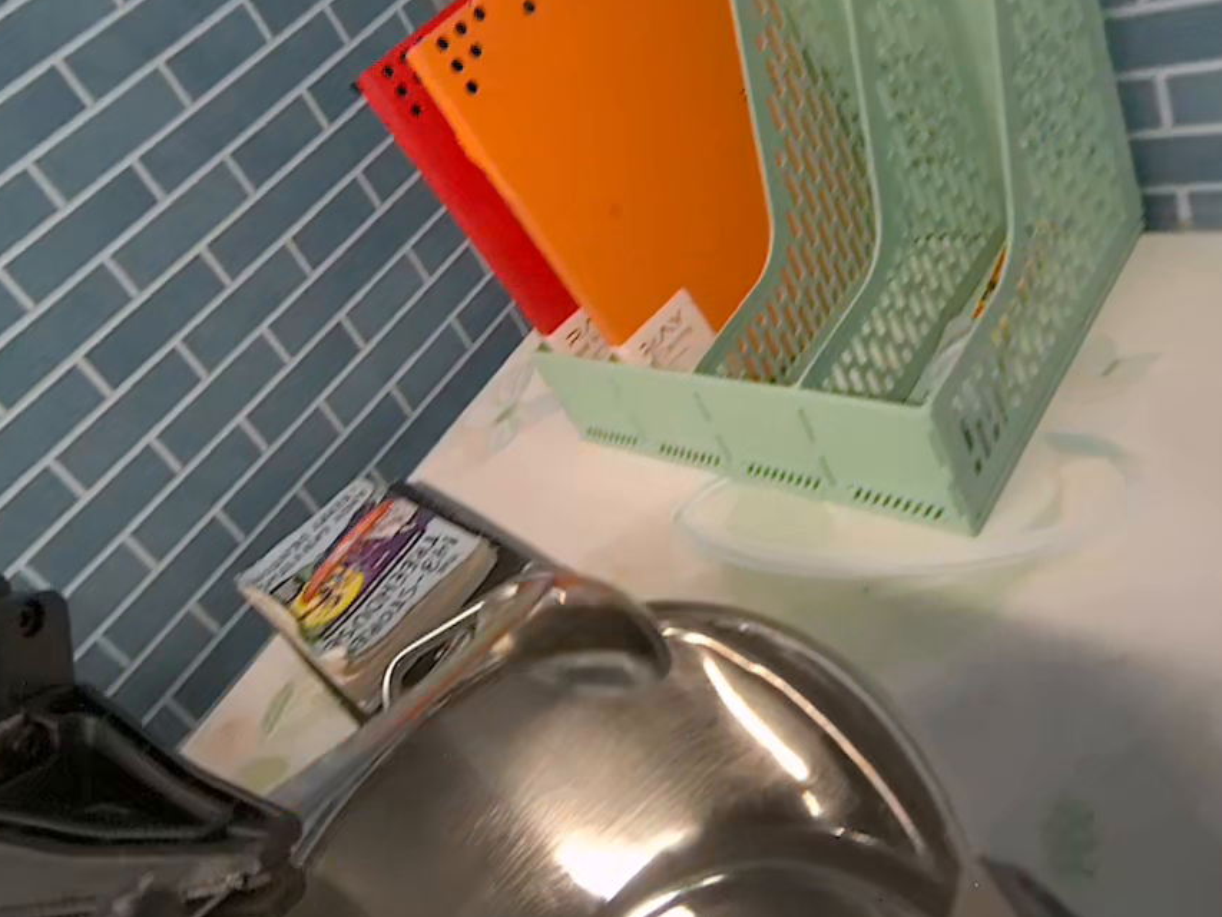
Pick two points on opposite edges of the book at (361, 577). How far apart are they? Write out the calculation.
Real size ≈ 13.4 cm
Edges: (301, 650), (423, 504)
Size in the image = √((423 - 301)² + (650 - 504)²) = 190 px
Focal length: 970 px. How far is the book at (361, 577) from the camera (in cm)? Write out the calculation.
Depth = focal length × real size / size in the image = 970 × 13.4 / 190 = 68.4 cm
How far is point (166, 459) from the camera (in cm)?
80.4
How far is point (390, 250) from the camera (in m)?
0.906
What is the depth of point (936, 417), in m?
0.494
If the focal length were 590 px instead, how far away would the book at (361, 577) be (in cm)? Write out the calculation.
Depth = focal length × real size / size in the image = 590 × 13.4 / 190 = 41.6 cm
